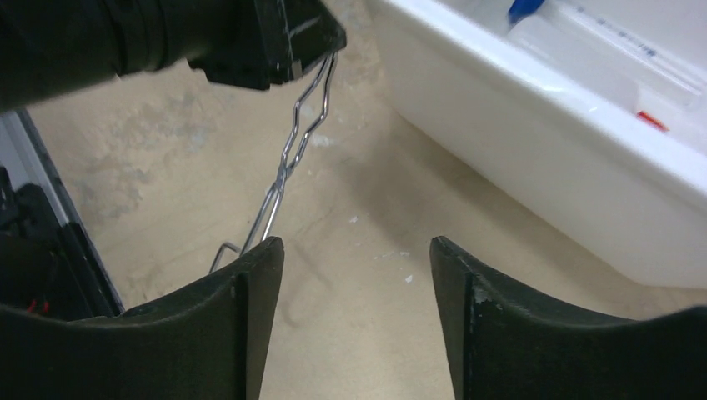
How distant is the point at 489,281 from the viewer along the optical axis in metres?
0.095

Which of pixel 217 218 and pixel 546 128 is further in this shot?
pixel 217 218

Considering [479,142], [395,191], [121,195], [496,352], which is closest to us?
[496,352]

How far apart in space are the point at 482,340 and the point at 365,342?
225 millimetres

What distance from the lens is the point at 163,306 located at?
0.256 feet

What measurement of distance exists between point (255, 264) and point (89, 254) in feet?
1.169

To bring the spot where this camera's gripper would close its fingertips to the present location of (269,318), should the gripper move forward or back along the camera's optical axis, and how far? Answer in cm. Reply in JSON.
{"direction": "back", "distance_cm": 2.3}

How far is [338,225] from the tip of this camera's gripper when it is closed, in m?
0.179

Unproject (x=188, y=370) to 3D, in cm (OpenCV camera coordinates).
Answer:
(-3.3, 3.1, 6.7)

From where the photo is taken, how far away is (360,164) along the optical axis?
33.9 centimetres

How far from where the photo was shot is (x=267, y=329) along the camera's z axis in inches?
4.86

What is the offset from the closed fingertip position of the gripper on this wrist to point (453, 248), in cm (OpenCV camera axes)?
(3.4, -0.1, -2.4)

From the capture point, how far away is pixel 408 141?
0.336 m

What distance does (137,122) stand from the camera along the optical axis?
15.65 inches

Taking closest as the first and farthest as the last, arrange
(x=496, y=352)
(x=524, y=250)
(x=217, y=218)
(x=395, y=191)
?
1. (x=496, y=352)
2. (x=524, y=250)
3. (x=395, y=191)
4. (x=217, y=218)

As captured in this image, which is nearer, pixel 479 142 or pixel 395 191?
pixel 479 142

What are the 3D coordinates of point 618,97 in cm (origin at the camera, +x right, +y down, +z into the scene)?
(18.8, -7.8, 25.8)

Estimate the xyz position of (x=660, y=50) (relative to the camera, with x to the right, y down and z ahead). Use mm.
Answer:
(264, -136, 312)

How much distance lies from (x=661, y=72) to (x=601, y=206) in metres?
0.206

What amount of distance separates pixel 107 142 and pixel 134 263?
147mm

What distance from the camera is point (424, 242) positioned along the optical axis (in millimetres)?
310

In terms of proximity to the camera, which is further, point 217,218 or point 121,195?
point 121,195

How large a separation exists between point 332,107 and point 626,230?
26.4 cm

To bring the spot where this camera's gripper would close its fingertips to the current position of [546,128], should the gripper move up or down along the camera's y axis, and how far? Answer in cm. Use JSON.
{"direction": "up", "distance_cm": 5.2}

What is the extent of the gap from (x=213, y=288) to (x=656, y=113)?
1.230ft

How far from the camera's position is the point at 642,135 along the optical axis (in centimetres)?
13.0

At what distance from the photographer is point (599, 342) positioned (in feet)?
0.151
